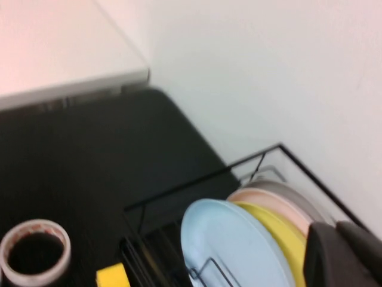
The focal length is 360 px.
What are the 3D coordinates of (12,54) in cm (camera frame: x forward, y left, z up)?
(78.3, 38.0, 20.8)

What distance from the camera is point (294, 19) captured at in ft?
1.591

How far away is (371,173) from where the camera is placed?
47.2 centimetres

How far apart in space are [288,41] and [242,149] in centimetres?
22.2

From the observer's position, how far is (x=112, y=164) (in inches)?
25.38

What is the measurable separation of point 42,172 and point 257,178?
1.208ft

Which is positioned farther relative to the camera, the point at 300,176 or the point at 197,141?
the point at 197,141

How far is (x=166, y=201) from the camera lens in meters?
0.610

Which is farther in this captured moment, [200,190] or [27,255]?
[200,190]

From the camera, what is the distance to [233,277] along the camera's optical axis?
1.475 feet

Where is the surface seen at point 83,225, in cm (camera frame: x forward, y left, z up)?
(55.5, 16.2, -11.3)

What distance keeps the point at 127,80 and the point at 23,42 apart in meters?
0.241

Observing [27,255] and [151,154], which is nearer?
[27,255]

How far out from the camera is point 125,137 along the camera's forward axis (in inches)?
27.31

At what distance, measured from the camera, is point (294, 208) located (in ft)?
1.346

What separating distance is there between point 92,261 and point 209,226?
0.597ft

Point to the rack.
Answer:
(179, 188)

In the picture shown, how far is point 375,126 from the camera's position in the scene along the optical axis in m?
0.447
